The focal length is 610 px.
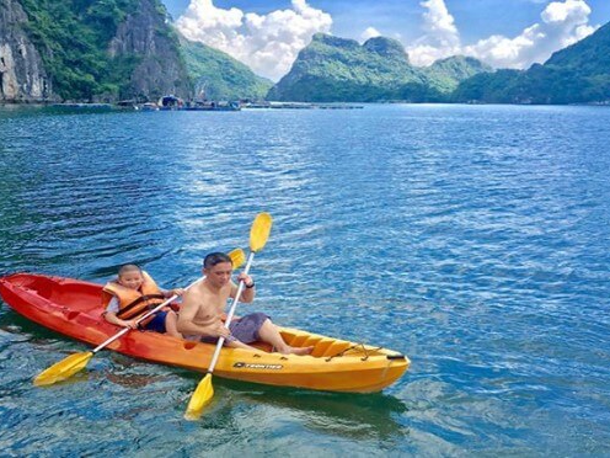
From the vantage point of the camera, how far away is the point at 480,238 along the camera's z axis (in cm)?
1856

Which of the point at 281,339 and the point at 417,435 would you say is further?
the point at 281,339

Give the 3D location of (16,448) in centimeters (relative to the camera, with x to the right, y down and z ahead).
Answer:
(-353, 269, 747)

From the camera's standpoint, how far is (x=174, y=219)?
2074 cm

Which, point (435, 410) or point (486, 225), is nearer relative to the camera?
point (435, 410)

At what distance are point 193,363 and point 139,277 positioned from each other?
2172 millimetres

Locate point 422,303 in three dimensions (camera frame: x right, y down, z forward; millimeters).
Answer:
(2422, 1536, 12739)

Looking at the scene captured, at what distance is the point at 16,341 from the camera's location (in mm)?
10742

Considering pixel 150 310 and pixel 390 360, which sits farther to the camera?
pixel 150 310

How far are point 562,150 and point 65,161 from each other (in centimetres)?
3614

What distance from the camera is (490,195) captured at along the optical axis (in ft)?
87.9

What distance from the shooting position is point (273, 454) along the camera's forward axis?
7.53m

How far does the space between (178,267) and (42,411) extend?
23.3 feet

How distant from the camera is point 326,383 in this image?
28.9ft

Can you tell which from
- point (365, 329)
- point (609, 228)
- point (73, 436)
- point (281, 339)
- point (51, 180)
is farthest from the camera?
point (51, 180)

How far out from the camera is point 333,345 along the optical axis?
9.34m

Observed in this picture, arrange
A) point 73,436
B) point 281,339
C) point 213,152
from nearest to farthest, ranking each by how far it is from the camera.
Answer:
point 73,436 < point 281,339 < point 213,152

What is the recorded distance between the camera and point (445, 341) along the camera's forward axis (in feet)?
35.7

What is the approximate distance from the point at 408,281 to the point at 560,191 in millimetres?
16509

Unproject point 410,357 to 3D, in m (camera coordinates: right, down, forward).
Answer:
(1.74, 2.13, 10.23)

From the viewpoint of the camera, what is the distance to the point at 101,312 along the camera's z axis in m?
11.4

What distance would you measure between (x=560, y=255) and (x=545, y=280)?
2.59 m

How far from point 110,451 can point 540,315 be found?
8420 mm
